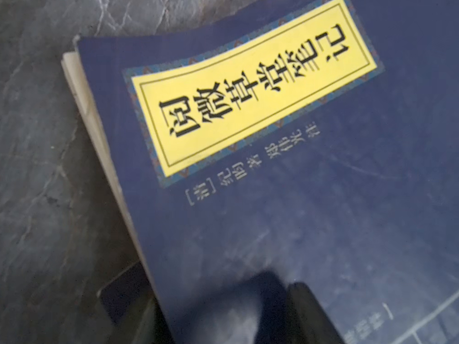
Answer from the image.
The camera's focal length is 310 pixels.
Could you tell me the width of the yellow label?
around 29 millimetres
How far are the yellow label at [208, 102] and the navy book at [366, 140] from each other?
around 58 millimetres
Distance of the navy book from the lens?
around 112 millimetres
